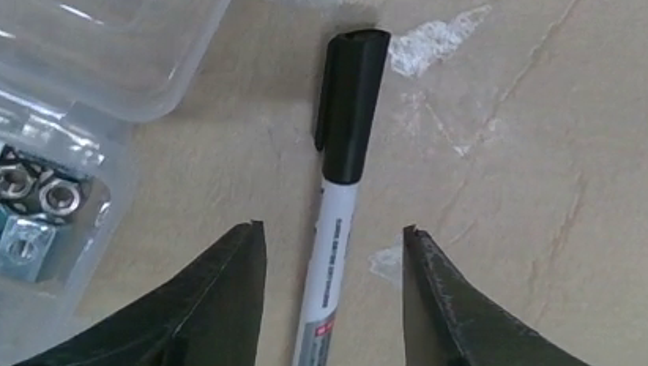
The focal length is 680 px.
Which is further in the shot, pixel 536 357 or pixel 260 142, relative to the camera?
pixel 260 142

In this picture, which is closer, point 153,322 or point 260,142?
point 153,322

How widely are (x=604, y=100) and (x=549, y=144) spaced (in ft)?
0.066

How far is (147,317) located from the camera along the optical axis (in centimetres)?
9.6

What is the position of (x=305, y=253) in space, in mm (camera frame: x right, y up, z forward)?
(-5, -20, 202)

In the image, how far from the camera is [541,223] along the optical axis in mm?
209

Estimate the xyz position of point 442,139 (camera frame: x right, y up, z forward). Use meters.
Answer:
(0.033, 0.012, 0.189)

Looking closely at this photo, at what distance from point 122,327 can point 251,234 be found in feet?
0.165

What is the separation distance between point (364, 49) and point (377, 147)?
33 millimetres

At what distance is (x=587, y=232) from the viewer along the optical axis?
8.39 inches

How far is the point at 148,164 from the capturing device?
18.1 cm

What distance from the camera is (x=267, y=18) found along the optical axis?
165 mm

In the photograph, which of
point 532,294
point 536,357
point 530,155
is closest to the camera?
point 536,357

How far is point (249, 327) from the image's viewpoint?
0.138 metres

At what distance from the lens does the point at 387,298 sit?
21.5 cm

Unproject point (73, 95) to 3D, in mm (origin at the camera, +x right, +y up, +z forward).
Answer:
(-60, 21, 166)

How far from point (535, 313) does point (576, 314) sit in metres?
0.016

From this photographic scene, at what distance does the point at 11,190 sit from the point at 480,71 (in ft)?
0.408

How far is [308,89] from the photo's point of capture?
0.579 feet

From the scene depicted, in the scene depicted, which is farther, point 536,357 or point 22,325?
point 22,325

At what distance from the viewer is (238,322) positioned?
0.404 feet

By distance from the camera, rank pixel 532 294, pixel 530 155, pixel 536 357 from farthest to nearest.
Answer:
pixel 532 294 > pixel 530 155 > pixel 536 357

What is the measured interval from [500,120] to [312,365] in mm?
94
